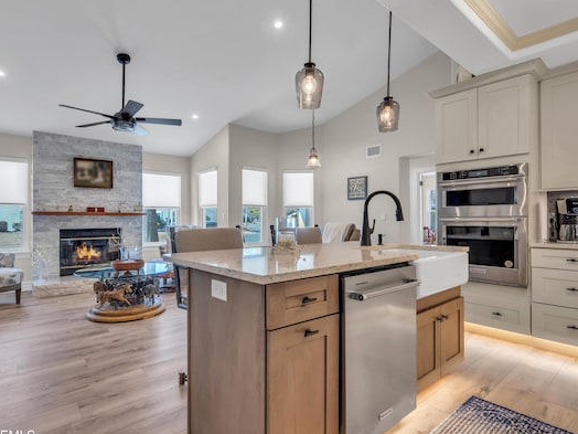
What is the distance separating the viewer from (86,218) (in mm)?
6041

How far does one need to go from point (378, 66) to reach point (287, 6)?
2000mm

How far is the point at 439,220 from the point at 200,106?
4.04 meters

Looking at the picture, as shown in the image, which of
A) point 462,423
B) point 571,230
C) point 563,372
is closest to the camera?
point 462,423

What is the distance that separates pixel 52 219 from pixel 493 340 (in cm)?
659

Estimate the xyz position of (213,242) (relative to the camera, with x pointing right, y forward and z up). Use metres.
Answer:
(-0.58, 2.55, -0.19)

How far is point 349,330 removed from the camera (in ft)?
4.74

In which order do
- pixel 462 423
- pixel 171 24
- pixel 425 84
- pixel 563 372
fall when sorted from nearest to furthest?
1. pixel 462 423
2. pixel 563 372
3. pixel 171 24
4. pixel 425 84

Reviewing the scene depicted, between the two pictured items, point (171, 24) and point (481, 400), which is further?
point (171, 24)

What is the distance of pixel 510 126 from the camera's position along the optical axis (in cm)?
315

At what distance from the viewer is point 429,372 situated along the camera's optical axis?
80.8 inches

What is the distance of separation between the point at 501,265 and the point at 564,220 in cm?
64

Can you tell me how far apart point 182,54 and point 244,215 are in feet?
10.4

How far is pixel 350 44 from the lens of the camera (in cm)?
453

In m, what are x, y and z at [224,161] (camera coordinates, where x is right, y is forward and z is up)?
(-1.22, 6.28, 1.03)

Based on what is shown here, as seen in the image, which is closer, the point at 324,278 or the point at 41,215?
the point at 324,278

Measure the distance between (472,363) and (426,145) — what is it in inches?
131

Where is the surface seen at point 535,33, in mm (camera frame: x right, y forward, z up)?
(2064, 2919, 1535)

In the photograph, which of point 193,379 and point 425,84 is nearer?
point 193,379

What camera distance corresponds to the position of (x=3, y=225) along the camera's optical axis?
545 centimetres

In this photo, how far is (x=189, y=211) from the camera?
24.7 ft

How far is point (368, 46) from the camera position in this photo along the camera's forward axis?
15.3 ft

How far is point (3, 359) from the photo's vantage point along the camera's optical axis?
8.71ft
